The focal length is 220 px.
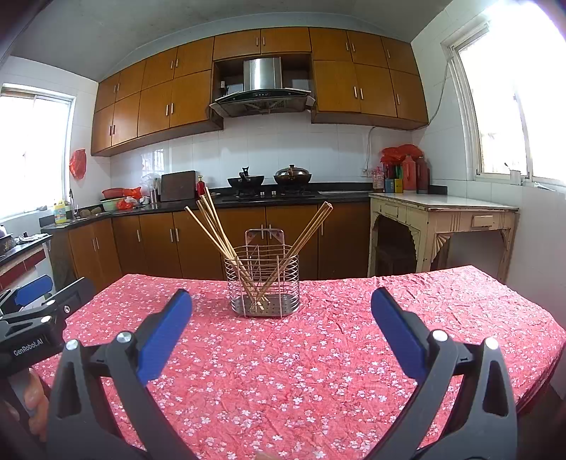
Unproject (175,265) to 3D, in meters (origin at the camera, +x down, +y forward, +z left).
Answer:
(0.293, 1.662, 0.895)

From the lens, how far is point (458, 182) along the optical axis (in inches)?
50.53

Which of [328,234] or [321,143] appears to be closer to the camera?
[328,234]

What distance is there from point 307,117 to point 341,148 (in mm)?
452

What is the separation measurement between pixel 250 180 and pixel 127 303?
1377 millimetres

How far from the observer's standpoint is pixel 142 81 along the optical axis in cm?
147.7

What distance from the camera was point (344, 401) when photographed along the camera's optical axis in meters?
0.207

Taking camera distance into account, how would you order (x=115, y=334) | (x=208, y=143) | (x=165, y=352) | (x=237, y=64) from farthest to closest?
(x=208, y=143) → (x=237, y=64) → (x=115, y=334) → (x=165, y=352)

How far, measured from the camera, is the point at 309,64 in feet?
5.153

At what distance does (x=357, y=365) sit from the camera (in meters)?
0.270

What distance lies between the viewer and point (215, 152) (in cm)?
200.1

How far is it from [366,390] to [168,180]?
2.337m

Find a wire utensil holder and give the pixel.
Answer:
(263,282)

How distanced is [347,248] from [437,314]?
1253 mm

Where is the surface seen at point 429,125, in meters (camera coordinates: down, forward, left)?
(-0.994, 1.526, -1.394)

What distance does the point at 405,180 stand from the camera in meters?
1.677

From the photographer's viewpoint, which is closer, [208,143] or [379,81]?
[379,81]

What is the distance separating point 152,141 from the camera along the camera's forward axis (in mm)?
1865
